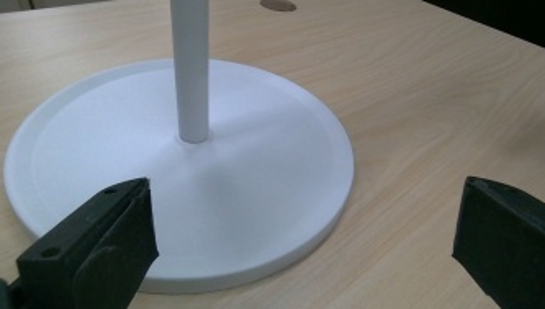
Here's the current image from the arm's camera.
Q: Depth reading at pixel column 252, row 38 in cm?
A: 38.3
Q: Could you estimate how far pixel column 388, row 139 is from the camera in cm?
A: 27.3
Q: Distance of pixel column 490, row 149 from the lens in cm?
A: 28.2
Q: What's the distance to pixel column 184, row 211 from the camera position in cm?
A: 18.4
